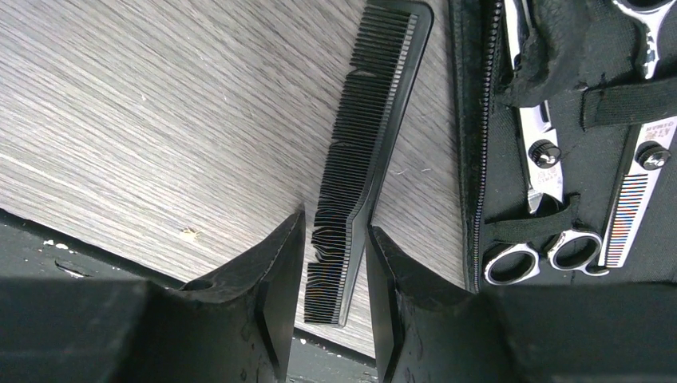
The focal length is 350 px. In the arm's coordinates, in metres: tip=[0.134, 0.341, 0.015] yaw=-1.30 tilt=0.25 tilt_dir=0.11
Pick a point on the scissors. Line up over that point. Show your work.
Scissors: pixel (541, 153)
Going straight down, the gripper lands at: (333, 228)
Gap right in the image ≈ 0.072 m
Gap up in the image ≈ 0.044 m
Image right, in the arm's axes = (cos(yaw), sin(yaw)) = (cos(-1.30), sin(-1.30)) = (0.267, -0.964)
Image up, in the arm's axes = (-sin(yaw), cos(yaw)) = (0.964, 0.267)
Move = gap right · image right + gap up · image up = 0.072 · (0.267, -0.964) + 0.044 · (0.964, 0.267) = (0.062, -0.058) m
Goal = tip + move = (0.134, 0.341) + (0.062, -0.058) = (0.196, 0.283) m
Length of the move = √(0.062² + (-0.058)²) = 0.085 m
Lined up before moving (within 0.02 m)? 0.085 ≥ 0.02, so no
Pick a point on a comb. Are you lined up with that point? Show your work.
Comb: pixel (396, 24)
Going straight down, the gripper lands at: (333, 228)
Gap right in the image ≈ 0.019 m
Gap up in the image ≈ 0.082 m
Image right, in the arm's axes = (cos(yaw), sin(yaw)) = (cos(-1.30), sin(-1.30)) = (0.267, -0.964)
Image up, in the arm's axes = (-sin(yaw), cos(yaw)) = (0.964, 0.267)
Move = gap right · image right + gap up · image up = 0.019 · (0.267, -0.964) + 0.082 · (0.964, 0.267) = (0.084, 0.004) m
Goal = tip + move = (0.134, 0.341) + (0.084, 0.004) = (0.218, 0.345) m
Length of the move = √(0.084² + 0.004²) = 0.084 m
Lined up (within 0.02 m)? 0.084 ≥ 0.02, so no
